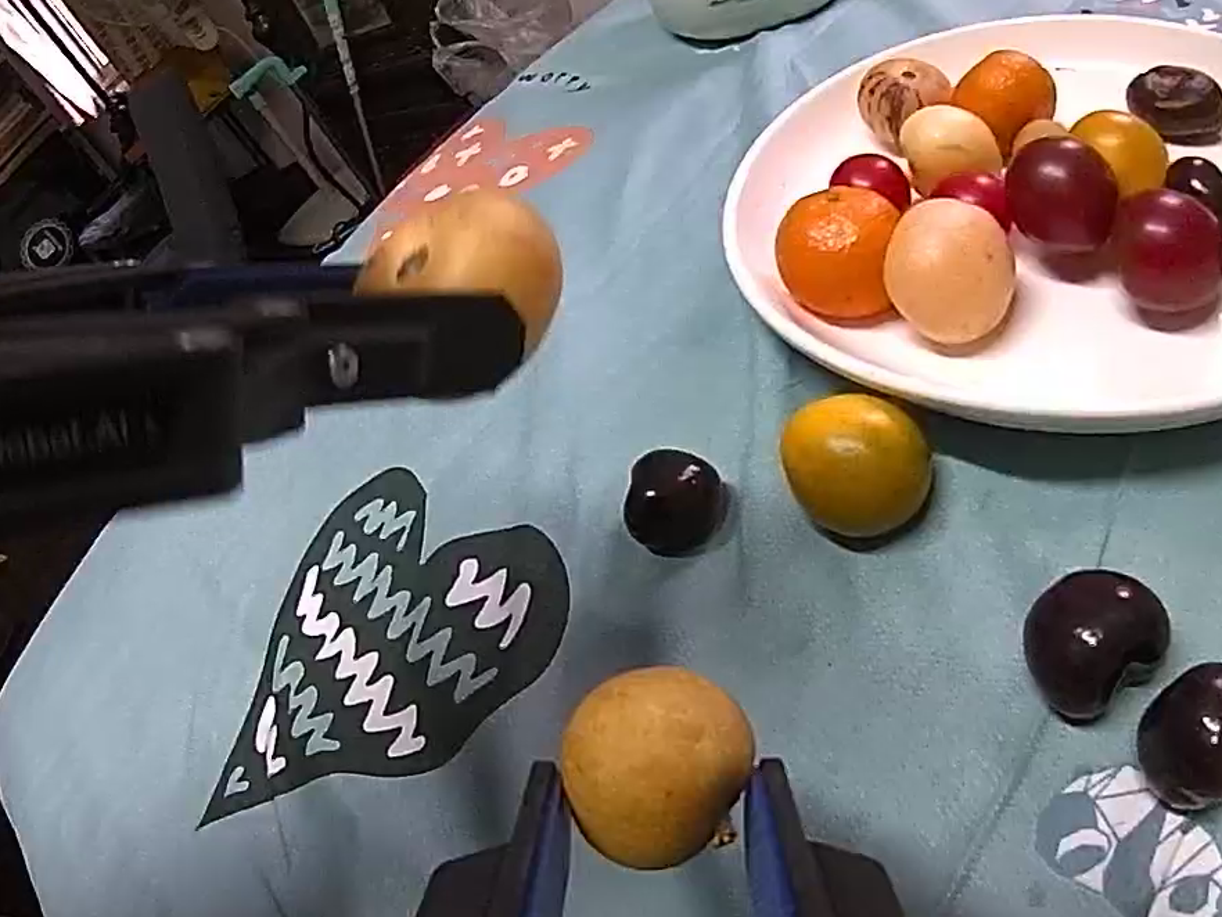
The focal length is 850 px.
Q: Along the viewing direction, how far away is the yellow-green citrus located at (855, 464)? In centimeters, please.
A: Roughly 21.5 cm.
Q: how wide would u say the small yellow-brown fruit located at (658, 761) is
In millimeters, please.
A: That'd be about 25 mm.
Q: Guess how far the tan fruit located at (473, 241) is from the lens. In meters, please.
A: The camera is 0.146 m from the tan fruit located at (473, 241).
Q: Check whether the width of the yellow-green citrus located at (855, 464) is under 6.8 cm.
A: Yes.
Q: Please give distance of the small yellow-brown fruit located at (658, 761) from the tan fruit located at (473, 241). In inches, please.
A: Approximately 3.9 in.
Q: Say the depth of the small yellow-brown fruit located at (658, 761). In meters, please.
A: Maybe 0.109 m.
